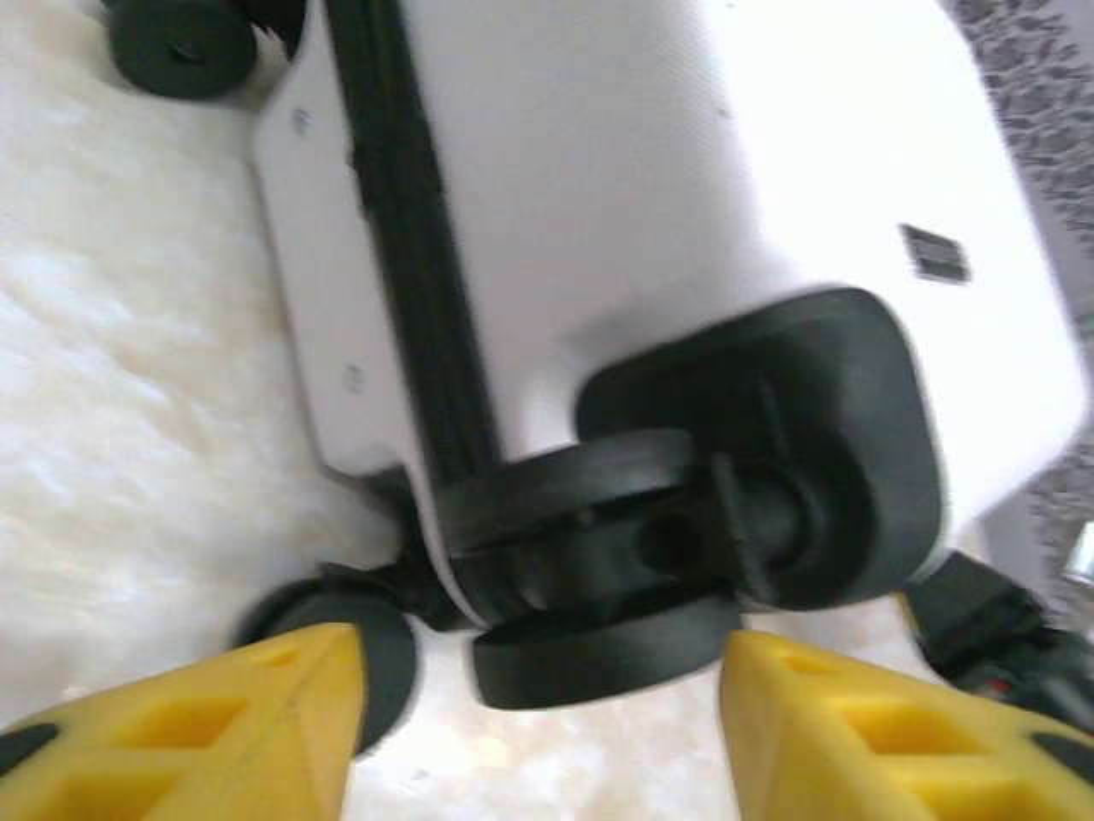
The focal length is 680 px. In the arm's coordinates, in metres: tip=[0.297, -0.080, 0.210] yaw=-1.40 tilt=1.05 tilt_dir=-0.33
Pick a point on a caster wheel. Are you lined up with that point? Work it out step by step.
Caster wheel: pixel (582, 508)
Going straight down, the gripper lands at: (177, 686)
Gap right in the image ≈ 0.021 m
Gap up in the image ≈ 0.029 m
Image right, in the arm's axes = (cos(yaw), sin(yaw)) = (cos(-1.40), sin(-1.40)) = (0.170, -0.985)
Image up, in the arm's axes = (-sin(yaw), cos(yaw)) = (0.985, 0.170)
Move = gap right × image right + gap up × image up = 0.021 × (0.170, -0.985) + 0.029 × (0.985, 0.170) = (0.032, -0.016) m
Goal = tip + move = (0.297, -0.080) + (0.032, -0.016) = (0.329, -0.096) m
Distance to move = √(0.032² + (-0.016)²) = 0.036 m
Lined up (within 0.02 m)? 0.036 ≥ 0.02, so no
